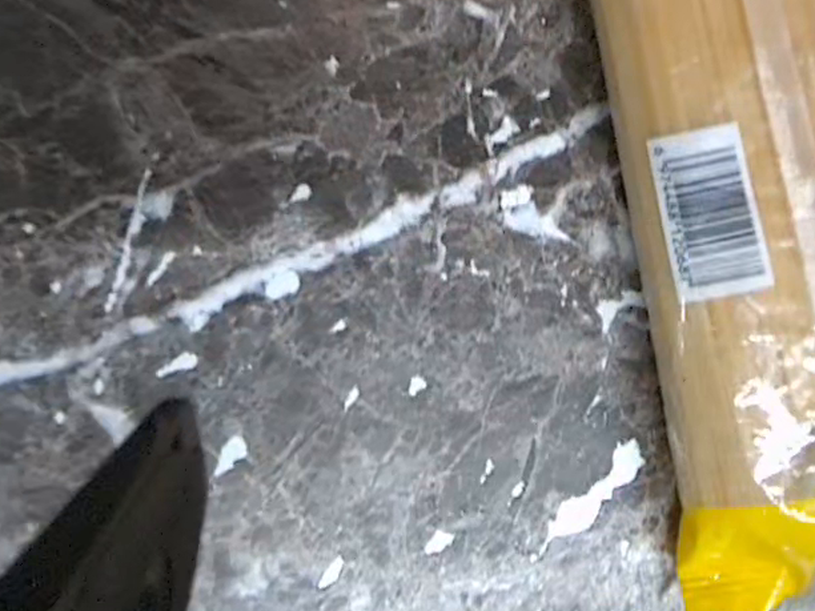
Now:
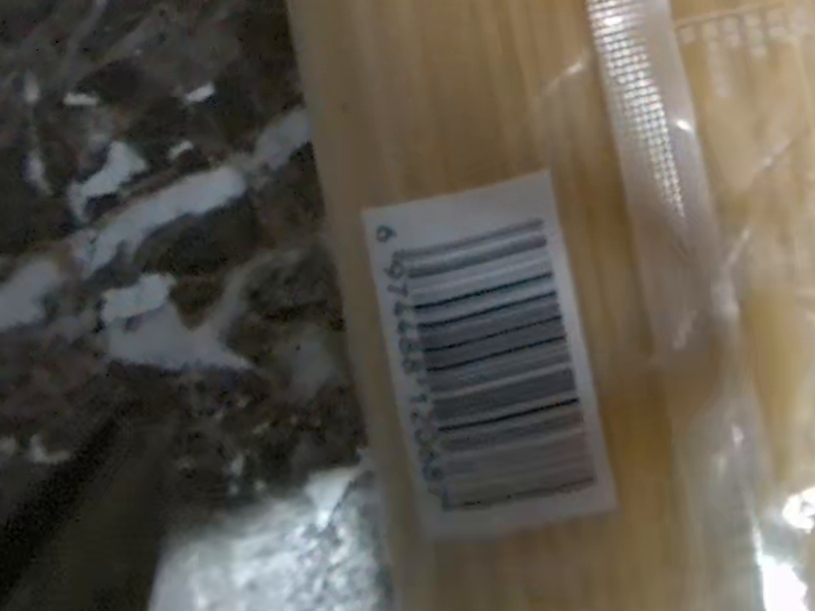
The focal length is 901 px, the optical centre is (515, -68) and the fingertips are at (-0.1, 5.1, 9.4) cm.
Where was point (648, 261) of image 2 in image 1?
[785, 169]
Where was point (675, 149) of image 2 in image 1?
[796, 116]
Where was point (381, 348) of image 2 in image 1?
[656, 208]
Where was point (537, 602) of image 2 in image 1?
[736, 331]
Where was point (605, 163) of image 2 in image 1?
[763, 121]
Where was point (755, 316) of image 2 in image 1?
out of view
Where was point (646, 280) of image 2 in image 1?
[785, 178]
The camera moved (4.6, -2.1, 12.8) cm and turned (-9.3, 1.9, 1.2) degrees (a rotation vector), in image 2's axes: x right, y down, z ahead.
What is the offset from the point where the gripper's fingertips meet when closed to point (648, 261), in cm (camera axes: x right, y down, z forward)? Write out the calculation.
Same point in image 1: (785, 169)
Lens distortion: small
With the camera's turn undone = (785, 169) rotated by (9.3, -1.9, -1.2) degrees = (749, 11)
Disparity in y = 11 - 261 = -250 px
Pixels from centre = 11 - (-68) = 79 px
Depth = (focal length * move down - pixels from centre * move ahead) / disparity = (901 * (-2.1) - 79 * 12.8) / (-250) = (-1892.1 - 1011.2) / (-250) = -2903.3 / (-250) = 11.6 cm
Right of the camera: about 1.7 cm
Down from the camera: about 4.0 cm
Offset = (right, down, depth) - fingertips = (1.7, 4.0, 11.6) - (-0.1, 5.1, 9.4) = (1.8, -1.1, 2.2) cm
Between the fingers? no
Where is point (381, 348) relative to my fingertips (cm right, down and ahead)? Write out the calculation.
Same point in image 1: (656, 208)
Lens distortion: small
With the camera's turn undone = (656, 208) rotated by (9.3, -1.9, -1.2) degrees = (625, 51)
Disparity in y = 51 - 348 = -297 px
Pixels from centre = 51 - (-68) = 119 px
Depth = (focal length * move down - pixels from centre * move ahead) / disparity = (901 * (-2.1) - 119 * 12.8) / (-297) = (-1892.1 - 1523.2) / (-297) = -3415.3 / (-297) = 11.5 cm
Right of the camera: about -1.7 cm
Down from the camera: about 5.0 cm
Offset = (right, down, depth) - fingertips = (-1.7, 5.0, 11.5) - (-0.1, 5.1, 9.4) = (-1.6, -0.1, 2.1) cm
Between the fingers? no
